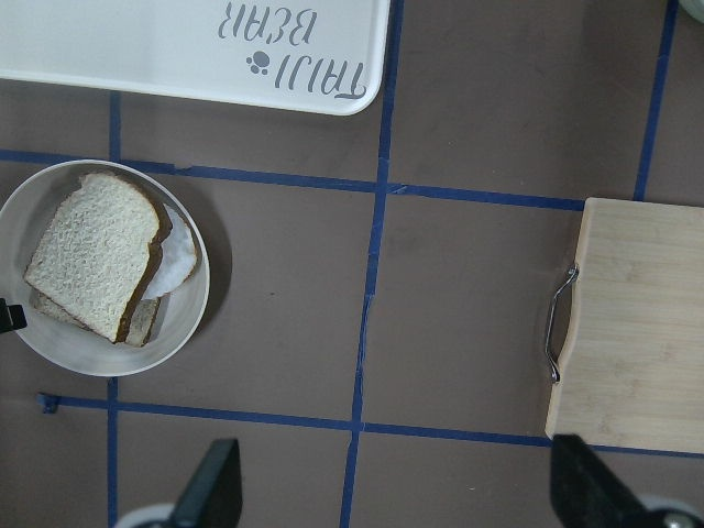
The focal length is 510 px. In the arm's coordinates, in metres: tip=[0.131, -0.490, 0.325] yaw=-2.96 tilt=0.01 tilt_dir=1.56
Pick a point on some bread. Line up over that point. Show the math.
Bread: pixel (96, 259)
Where the gripper would land: (368, 282)
Gap right in the picture ≈ -0.234 m
Gap up in the picture ≈ 0.033 m
Picture right, in the arm's axes = (cos(yaw), sin(yaw)) = (cos(-2.96), sin(-2.96)) = (-0.984, -0.181)
Picture up, in the arm's axes = (-sin(yaw), cos(yaw)) = (0.181, -0.984)
Move = gap right · picture right + gap up · picture up = -0.234 · (-0.984, -0.181) + 0.033 · (0.181, -0.984) = (0.236, 0.010) m
Target = tip + move = (0.131, -0.490) + (0.236, 0.010) = (0.367, -0.480) m
Length of the move = √(0.236² + 0.010²) = 0.236 m
Lined up already (within 0.02 m)? 0.236 ≥ 0.02, so no
